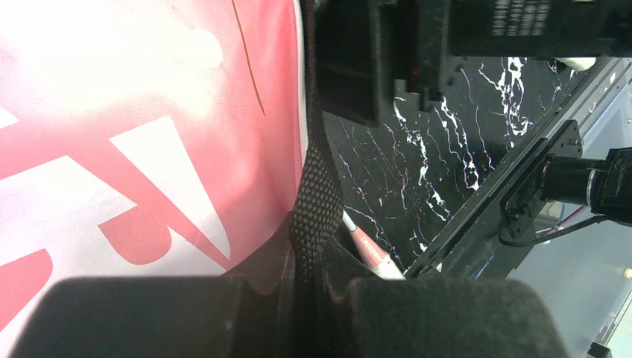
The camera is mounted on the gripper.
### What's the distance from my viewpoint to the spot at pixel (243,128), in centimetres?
The spot at pixel (243,128) sits about 23.1 centimetres away.

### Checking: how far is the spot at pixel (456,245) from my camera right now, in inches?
Roughly 15.3 inches.

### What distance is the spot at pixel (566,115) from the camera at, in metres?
I'd say 0.473 metres.

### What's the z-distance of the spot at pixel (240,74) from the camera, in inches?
Roughly 8.9 inches from the viewpoint.

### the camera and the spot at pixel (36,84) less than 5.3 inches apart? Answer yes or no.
no

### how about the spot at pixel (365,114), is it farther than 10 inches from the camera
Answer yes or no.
no

